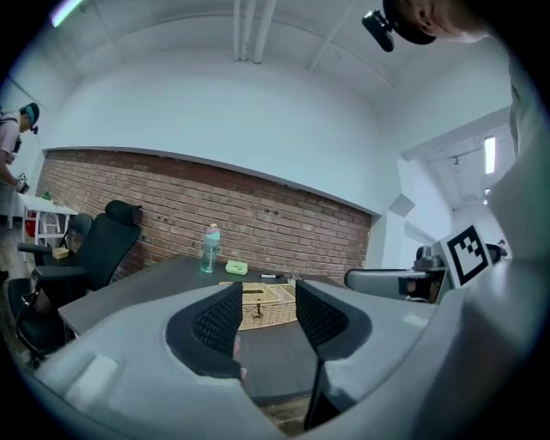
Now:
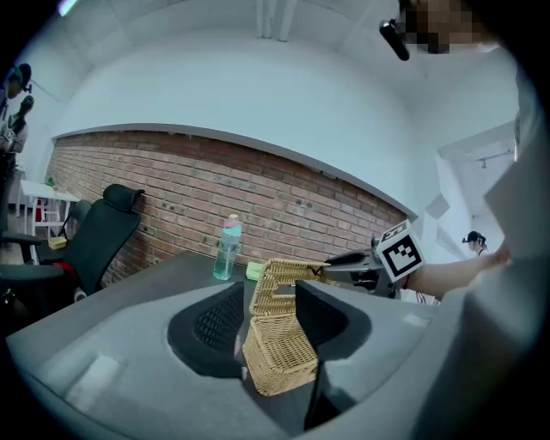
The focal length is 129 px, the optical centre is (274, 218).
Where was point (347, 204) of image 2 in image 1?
[309, 209]
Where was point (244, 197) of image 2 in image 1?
[223, 209]
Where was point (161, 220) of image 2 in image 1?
[156, 230]
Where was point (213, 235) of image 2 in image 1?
[199, 240]
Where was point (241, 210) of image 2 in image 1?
[220, 219]
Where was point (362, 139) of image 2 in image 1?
[320, 155]
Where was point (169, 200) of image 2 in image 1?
[163, 213]
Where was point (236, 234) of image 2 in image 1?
[216, 238]
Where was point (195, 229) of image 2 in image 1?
[185, 236]
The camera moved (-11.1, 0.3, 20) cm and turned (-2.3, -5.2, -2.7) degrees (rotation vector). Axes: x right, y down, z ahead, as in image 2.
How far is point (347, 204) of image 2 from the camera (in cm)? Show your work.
Same point in image 1: (309, 209)
Lens distortion: too large to triangulate
Depth by eye ~ 83.3 cm
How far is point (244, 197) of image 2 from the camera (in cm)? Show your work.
Same point in image 1: (223, 209)
Lens distortion: small
Without the rotation = (223, 209) rotated by (2.3, 5.2, 2.7) degrees = (237, 202)
Shift in x = 237 - 244 = -7 px, too small to triangulate
Depth by eye ~ 73.1 cm
